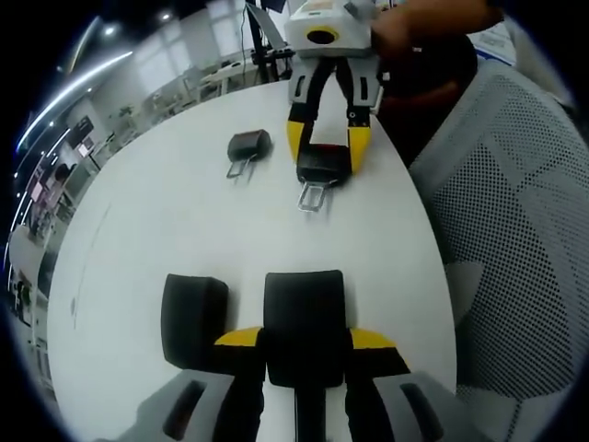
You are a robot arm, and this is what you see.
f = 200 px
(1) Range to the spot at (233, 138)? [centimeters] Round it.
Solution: Approximately 23 cm.
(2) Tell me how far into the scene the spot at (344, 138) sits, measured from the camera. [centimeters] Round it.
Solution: Approximately 24 cm.
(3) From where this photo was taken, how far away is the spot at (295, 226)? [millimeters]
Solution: Approximately 173 mm.
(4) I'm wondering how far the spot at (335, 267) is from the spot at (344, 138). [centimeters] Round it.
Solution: Approximately 18 cm.
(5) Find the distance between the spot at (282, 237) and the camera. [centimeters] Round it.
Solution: Approximately 17 cm.
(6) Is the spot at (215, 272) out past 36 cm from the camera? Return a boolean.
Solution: False
